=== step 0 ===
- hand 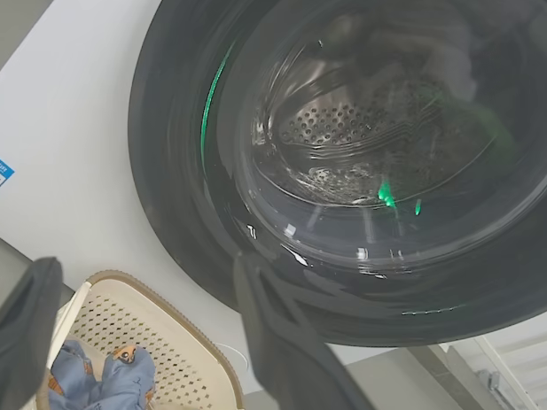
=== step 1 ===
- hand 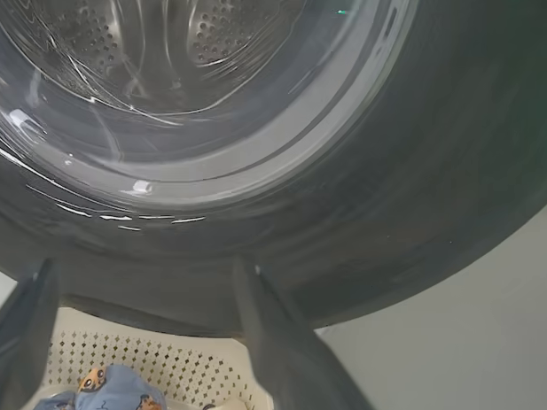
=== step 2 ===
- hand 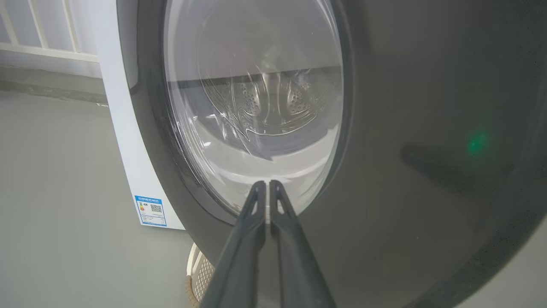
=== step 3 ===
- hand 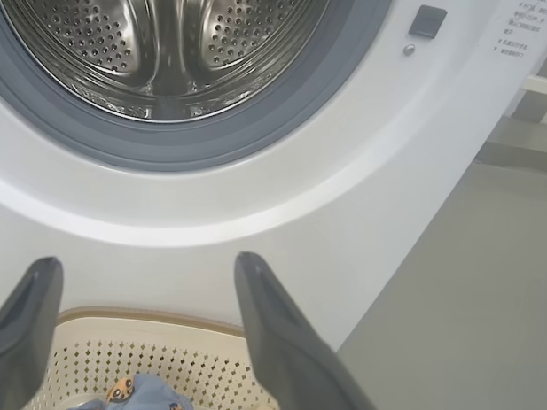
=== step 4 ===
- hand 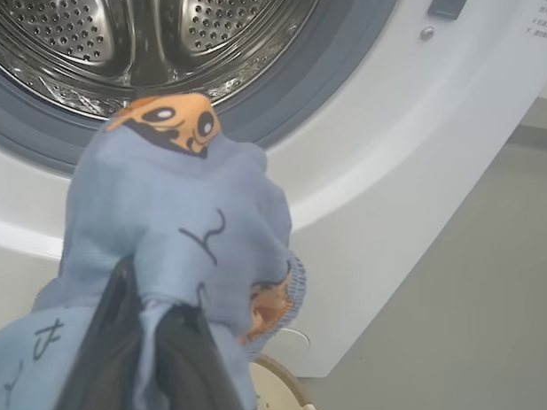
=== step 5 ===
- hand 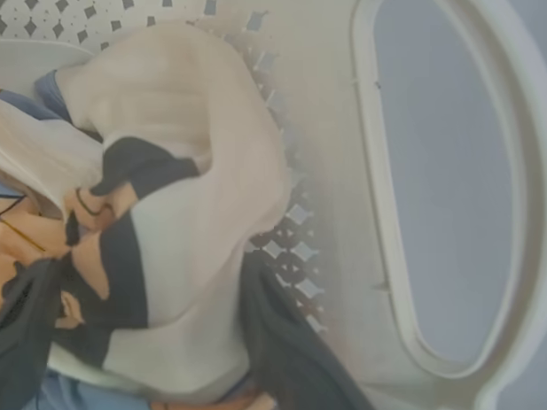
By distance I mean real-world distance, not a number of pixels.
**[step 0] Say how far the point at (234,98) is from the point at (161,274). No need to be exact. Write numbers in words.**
twenty-five centimetres

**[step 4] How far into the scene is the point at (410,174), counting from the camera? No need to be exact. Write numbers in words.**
thirty-six centimetres

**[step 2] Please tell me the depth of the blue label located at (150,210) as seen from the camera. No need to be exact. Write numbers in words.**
fifty-one centimetres

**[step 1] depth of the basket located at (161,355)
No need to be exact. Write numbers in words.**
forty-seven centimetres

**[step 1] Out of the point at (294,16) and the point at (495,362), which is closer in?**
the point at (294,16)

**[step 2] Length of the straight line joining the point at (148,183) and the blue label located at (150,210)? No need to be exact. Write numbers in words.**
nine centimetres

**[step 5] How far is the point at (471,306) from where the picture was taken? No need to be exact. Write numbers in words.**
thirty-five centimetres

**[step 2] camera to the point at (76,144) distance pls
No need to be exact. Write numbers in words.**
seventy-nine centimetres

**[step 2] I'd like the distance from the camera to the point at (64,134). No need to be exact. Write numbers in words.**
eighty-three centimetres

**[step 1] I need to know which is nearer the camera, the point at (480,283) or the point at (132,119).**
the point at (132,119)

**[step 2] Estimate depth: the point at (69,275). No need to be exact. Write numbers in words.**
forty-two centimetres

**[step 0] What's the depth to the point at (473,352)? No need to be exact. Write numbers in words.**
one hundred sixty-four centimetres

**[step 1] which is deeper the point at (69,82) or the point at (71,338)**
the point at (71,338)

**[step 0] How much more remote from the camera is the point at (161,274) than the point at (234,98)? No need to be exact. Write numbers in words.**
fourteen centimetres

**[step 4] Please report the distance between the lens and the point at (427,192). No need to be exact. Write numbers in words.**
thirty-eight centimetres

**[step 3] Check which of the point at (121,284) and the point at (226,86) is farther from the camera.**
the point at (121,284)

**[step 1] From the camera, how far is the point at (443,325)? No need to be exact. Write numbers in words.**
seventy-eight centimetres

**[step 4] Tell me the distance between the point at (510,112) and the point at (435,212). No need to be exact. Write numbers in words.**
ten centimetres

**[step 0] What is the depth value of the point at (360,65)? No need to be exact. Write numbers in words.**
forty-one centimetres

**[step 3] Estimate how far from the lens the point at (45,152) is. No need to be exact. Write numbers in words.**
thirty-three centimetres

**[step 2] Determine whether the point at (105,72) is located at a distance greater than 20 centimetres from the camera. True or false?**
true

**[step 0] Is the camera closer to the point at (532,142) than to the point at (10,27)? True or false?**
true

